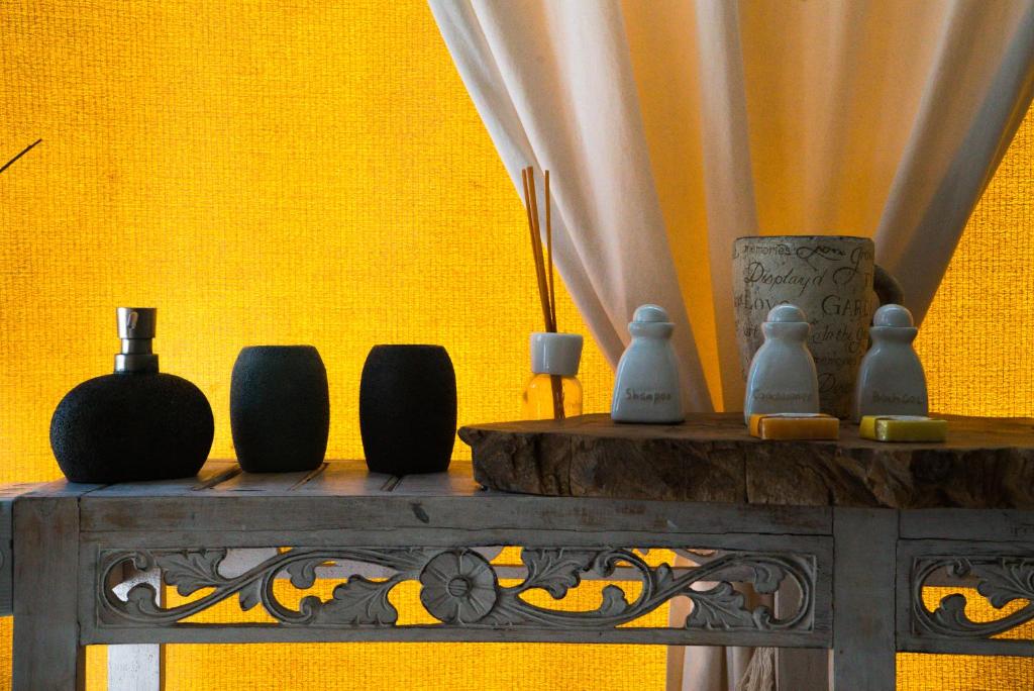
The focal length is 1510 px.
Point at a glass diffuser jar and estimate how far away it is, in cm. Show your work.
Pixel: (553, 378)
Edge pixels: (547, 419), (559, 333)
Span in pixels = √((559 − 547)² + (419 − 333)²) = 87 px
Physical span ≈ 8.2 cm
Distance from the camera = focal length × physical span ÷ span in pixels = 1510 × 8.2 ÷ 87 = 142.3 cm
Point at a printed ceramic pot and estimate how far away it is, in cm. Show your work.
Pixel: (821, 298)
Edge pixels: (761, 238), (860, 360)
Span in pixels = √((860 − 761)² + (360 − 238)²) = 157 px
Physical span ≈ 14.2 cm
Distance from the camera = focal length × physical span ÷ span in pixels = 1510 × 14.2 ÷ 157 = 136.6 cm
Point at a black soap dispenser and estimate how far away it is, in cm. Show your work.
Pixel: (131, 417)
Edge pixels: (92, 481), (157, 311)
Span in pixels = √((157 − 92)² + (481 − 311)²) = 182 px
Physical span ≈ 16.1 cm
Distance from the camera = focal length × physical span ÷ span in pixels = 1510 × 16.1 ÷ 182 = 133.6 cm
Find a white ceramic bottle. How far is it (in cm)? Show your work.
Pixel: (783, 368)
Edge pixels: (777, 412), (790, 305)
Span in pixels = √((790 − 777)² + (412 − 305)²) = 108 px
Physical span ≈ 9.2 cm
Distance from the camera = focal length × physical span ÷ span in pixels = 1510 × 9.2 ÷ 108 = 128.6 cm
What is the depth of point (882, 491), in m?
1.178
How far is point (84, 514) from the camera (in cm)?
126.3
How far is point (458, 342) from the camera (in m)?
1.670
